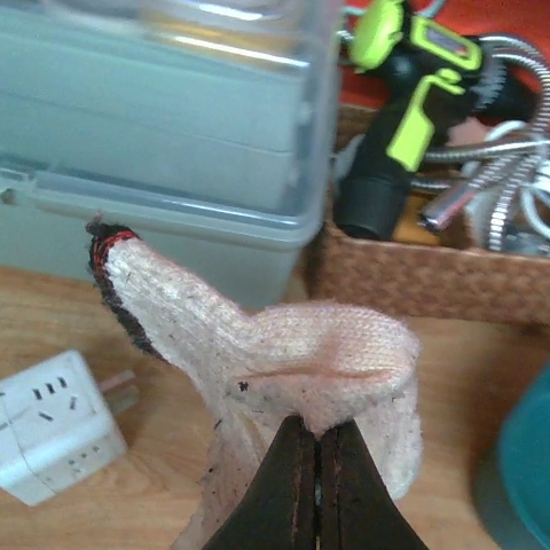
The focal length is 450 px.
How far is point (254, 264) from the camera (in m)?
0.29
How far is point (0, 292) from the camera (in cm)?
33.0
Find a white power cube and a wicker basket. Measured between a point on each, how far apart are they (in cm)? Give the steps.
White power cube: at (46, 426), depth ≈ 22.7 cm
Wicker basket: at (481, 275), depth ≈ 33.2 cm
Offset across the image ≈ 27.3 cm
Depth offset = 33.2 − 22.7 = 10.5 cm
Total distance = √(offset across the image² + depth offset²) = √(27.3² + 10.5²) = 29.2 cm
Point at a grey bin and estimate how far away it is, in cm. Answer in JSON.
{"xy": [138, 126], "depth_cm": 23.2}
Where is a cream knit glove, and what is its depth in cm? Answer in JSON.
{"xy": [321, 355], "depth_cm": 9.8}
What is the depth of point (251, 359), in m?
0.10
